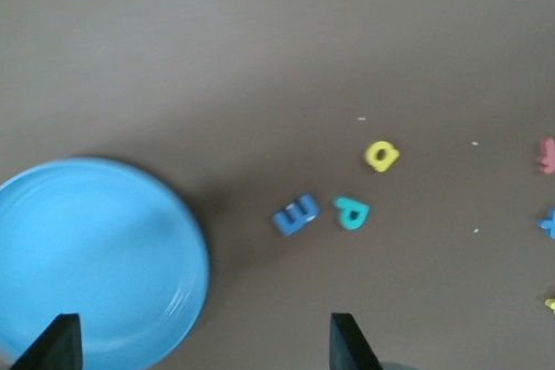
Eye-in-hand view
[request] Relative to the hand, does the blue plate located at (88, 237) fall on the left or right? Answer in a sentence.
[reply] In the photo, the blue plate located at (88, 237) is found to the left of the gripper.
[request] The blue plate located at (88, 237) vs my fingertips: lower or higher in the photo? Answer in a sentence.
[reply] The blue plate located at (88, 237) is higher in the photo.
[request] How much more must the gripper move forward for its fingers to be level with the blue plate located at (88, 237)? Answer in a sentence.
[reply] The forward distance from the fingertips along the tool axis to the blue plate located at (88, 237) is 19.3 cm.
